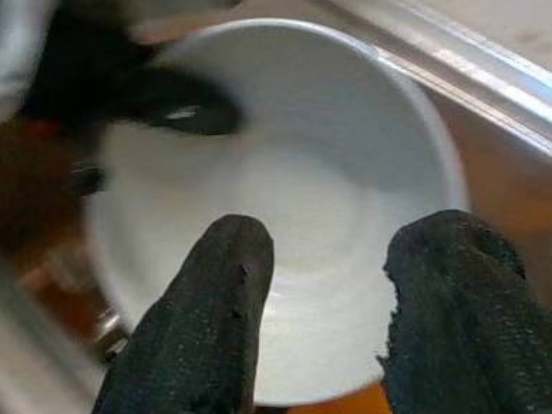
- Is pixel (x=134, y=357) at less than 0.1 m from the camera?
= Yes
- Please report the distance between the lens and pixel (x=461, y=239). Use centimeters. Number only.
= 8.5
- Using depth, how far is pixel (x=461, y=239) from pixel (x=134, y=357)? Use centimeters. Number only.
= 4.9
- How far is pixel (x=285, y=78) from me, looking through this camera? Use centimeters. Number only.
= 27.9
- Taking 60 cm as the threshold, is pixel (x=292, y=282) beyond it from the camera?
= No
